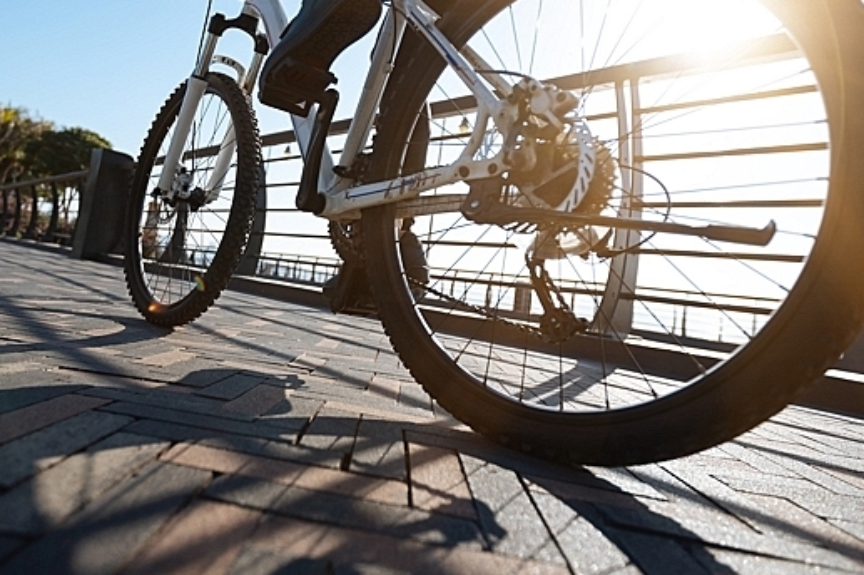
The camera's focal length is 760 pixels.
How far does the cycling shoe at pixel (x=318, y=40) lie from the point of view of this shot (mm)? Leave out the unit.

1216

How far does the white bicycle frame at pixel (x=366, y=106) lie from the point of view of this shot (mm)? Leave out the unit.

1288

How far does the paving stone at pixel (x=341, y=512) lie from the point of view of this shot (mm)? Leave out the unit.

657

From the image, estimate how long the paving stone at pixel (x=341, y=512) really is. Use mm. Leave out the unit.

239

